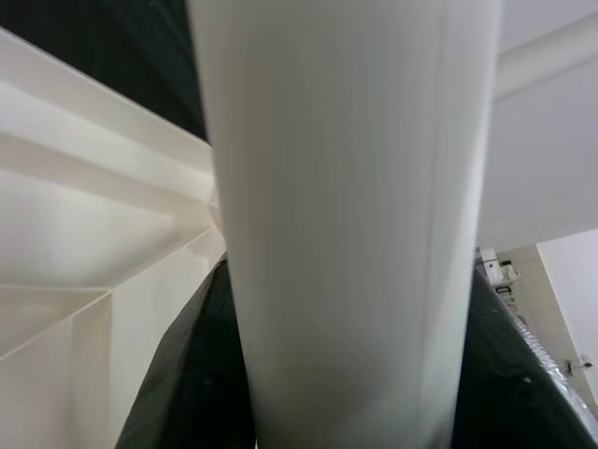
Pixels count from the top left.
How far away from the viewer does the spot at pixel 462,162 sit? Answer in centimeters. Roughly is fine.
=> 6 centimeters
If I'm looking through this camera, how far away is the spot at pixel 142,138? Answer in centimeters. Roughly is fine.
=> 29 centimeters
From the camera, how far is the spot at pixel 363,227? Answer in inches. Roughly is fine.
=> 2 inches
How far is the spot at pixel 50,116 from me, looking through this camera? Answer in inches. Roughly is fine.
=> 10 inches
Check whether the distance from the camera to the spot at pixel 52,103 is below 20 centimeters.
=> no
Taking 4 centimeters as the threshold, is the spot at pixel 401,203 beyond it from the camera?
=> yes
